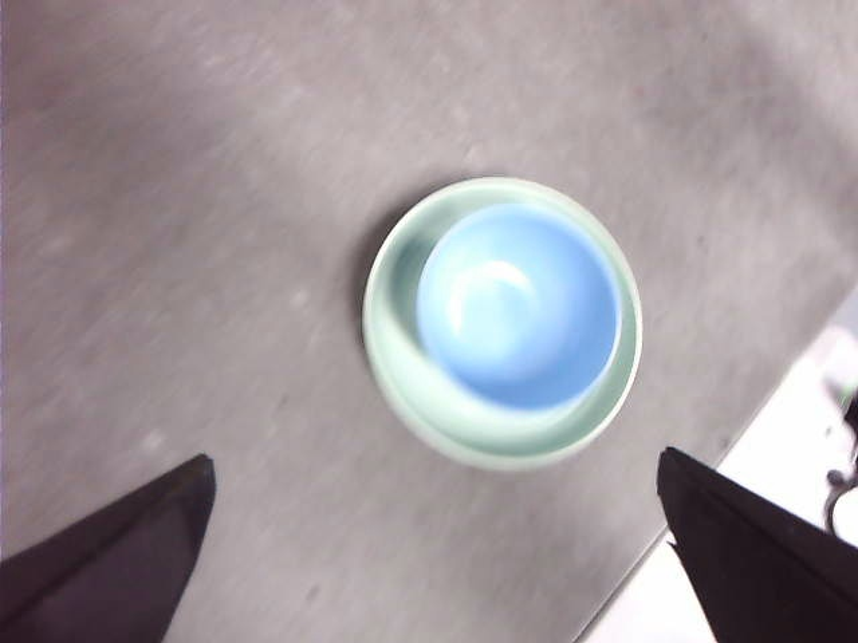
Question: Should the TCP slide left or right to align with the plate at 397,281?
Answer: Left

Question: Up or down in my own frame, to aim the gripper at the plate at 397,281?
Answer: Down

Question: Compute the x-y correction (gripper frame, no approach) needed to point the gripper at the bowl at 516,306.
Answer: 5.5 cm to the right; 7.3 cm down

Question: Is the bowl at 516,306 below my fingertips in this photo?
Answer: No

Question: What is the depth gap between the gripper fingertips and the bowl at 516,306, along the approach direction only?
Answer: 31.3 cm

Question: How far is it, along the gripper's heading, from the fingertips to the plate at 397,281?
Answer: 29.6 cm

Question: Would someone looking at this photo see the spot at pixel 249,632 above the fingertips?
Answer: No

